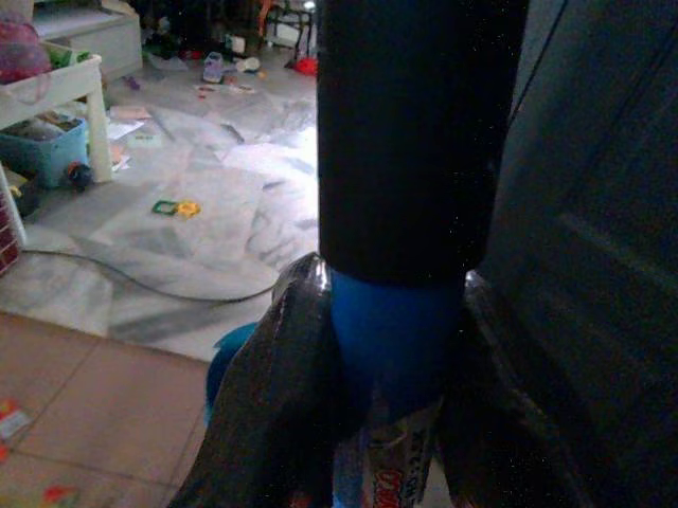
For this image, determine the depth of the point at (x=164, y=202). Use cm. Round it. 135 centimetres.
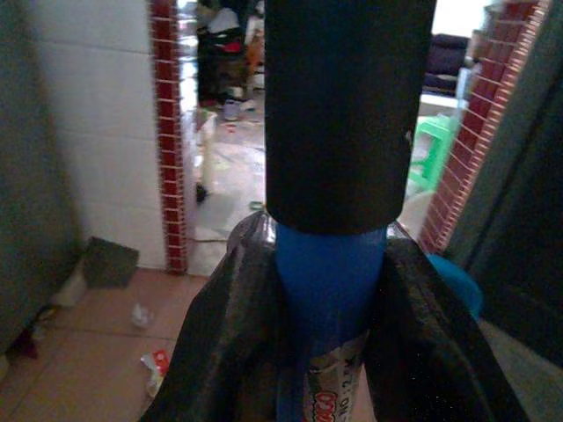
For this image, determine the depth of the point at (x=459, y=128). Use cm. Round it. 109 centimetres.
